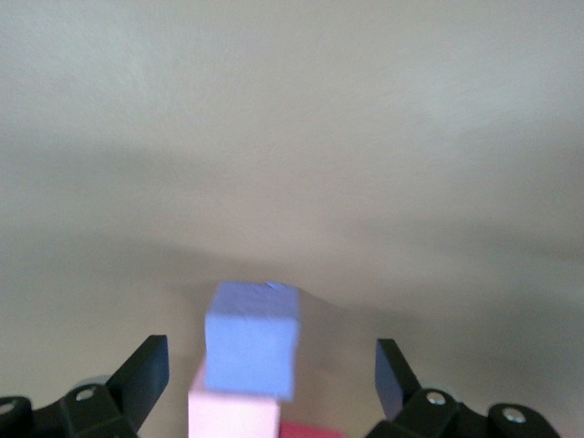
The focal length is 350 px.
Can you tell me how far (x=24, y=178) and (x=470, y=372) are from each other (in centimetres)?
40.8

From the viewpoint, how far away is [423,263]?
290 mm

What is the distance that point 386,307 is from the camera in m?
0.30

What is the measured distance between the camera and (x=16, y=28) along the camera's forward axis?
0.25m

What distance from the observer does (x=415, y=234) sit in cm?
28.5

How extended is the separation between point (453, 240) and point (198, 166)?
21.2 cm

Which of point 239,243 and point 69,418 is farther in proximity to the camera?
point 239,243

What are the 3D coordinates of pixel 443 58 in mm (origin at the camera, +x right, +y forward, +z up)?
(108, 256, 119)

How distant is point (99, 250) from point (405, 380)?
0.26 metres

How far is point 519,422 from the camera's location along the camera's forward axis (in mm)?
93

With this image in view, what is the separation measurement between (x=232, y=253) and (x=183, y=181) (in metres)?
0.07

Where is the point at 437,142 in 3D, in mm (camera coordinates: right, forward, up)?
(109, 269, 61)

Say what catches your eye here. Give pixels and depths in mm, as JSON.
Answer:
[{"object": "pink cube", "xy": [234, 416], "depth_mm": 256}, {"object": "blue cube", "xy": [252, 338], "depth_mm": 242}]

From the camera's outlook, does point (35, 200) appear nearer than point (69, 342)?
Yes

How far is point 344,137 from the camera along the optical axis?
26.8cm

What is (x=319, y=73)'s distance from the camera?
10.17 inches

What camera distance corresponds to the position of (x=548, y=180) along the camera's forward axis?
0.900 ft

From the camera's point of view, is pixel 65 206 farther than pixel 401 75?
Yes
